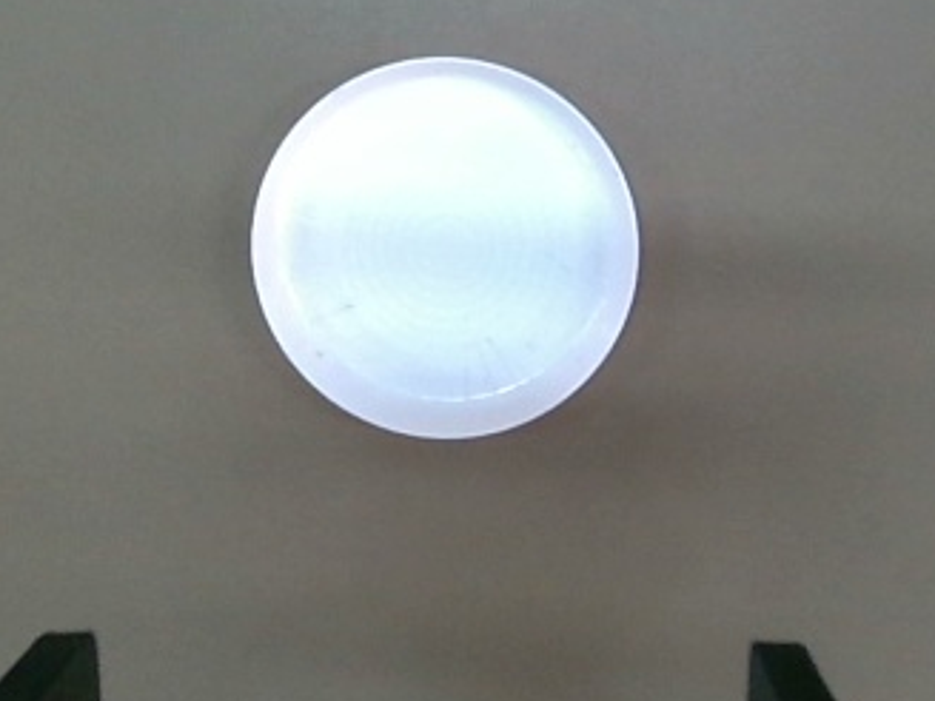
* **object width the pink plate:** 7 inches.
* **the pink plate z distance from camera:** 22 inches.
